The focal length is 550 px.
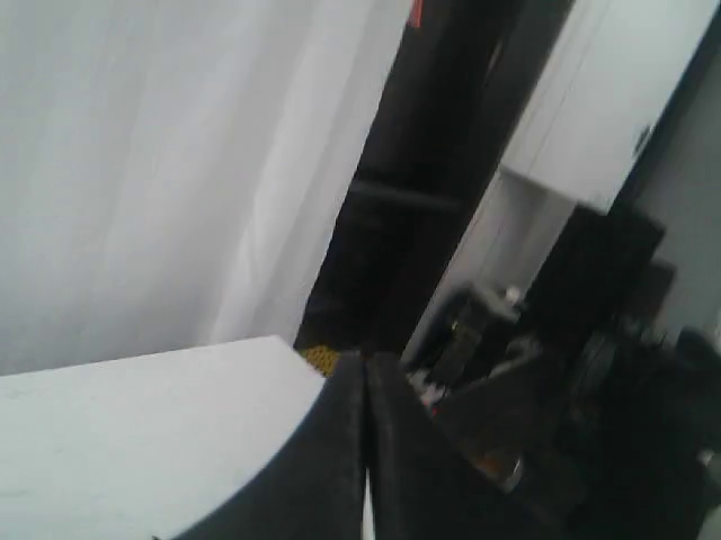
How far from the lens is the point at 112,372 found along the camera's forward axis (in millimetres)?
754

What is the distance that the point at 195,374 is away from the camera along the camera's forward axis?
82.2 cm

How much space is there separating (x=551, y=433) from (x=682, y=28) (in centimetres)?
180.7

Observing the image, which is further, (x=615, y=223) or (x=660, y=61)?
(x=615, y=223)

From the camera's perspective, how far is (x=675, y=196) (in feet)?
8.249

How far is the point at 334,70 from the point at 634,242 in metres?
2.257

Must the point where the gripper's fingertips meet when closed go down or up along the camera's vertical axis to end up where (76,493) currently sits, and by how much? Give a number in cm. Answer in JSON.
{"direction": "down", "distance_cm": 21.2}

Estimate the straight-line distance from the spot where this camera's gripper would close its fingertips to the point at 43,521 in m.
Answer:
0.533

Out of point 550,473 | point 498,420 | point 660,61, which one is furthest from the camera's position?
point 498,420

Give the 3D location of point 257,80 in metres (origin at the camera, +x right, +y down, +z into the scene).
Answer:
(-0.138, -0.224, 0.756)

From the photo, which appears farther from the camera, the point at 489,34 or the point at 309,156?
the point at 489,34

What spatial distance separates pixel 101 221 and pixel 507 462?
205.5cm

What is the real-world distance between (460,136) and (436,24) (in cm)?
40.0

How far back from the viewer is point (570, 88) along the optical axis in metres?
1.907

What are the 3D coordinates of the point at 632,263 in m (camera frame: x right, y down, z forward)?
(1.300, 0.088, 2.661)

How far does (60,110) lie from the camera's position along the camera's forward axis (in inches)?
23.89

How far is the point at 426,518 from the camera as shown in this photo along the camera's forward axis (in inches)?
2.45

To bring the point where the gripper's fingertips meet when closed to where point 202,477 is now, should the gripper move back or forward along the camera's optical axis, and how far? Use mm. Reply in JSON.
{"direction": "forward", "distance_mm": 513}

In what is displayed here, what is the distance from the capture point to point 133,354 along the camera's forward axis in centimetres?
83.1

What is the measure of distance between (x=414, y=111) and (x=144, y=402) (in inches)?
49.02

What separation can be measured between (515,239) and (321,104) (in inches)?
66.39

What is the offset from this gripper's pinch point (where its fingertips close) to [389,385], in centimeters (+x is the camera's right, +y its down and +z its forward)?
(0.4, -0.7, -2.1)

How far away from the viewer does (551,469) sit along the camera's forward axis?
92.99 inches

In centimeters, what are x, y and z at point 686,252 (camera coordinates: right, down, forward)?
(147.5, 3.3, 252.5)

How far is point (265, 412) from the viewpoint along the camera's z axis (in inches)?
31.20

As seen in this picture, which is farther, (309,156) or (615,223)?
(615,223)

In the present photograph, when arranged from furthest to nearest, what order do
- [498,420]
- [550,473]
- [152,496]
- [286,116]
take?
[498,420] > [550,473] > [286,116] > [152,496]
